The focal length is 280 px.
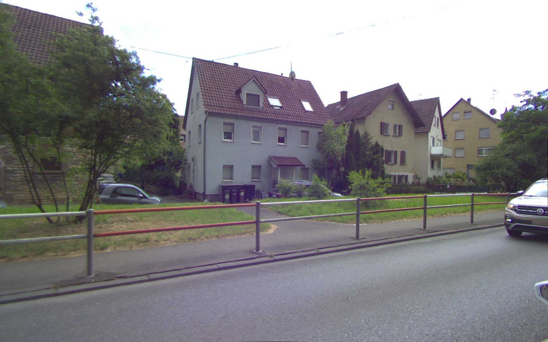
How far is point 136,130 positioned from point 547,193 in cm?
1045

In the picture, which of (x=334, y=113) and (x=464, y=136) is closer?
(x=334, y=113)

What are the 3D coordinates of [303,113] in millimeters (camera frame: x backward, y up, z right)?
(-23233, 4737, 2290)

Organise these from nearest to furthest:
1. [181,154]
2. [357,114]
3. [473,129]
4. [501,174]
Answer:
[501,174], [181,154], [357,114], [473,129]

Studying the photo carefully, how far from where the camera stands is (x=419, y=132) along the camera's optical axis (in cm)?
3342

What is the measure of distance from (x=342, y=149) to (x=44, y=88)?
19.6 meters

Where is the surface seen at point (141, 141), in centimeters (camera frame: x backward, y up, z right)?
(-613, 67, -292)

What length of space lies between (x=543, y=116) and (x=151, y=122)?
2532cm

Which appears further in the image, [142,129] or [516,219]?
[516,219]

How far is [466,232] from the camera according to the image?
24.4 feet

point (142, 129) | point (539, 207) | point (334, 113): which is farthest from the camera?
point (334, 113)

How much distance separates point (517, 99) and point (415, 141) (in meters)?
12.7

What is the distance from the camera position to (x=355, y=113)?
87.4ft

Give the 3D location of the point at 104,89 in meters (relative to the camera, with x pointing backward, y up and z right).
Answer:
(-6.28, 1.81, -3.83)

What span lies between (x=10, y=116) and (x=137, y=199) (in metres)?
6.58

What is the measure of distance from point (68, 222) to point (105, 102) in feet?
9.64

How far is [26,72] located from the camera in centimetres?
554

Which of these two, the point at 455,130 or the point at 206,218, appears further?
the point at 455,130

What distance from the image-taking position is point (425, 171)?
33079 millimetres

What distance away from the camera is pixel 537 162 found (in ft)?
62.2

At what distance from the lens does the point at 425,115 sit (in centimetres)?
3426

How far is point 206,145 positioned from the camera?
19160mm

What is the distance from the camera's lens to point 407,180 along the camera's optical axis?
97.7 ft
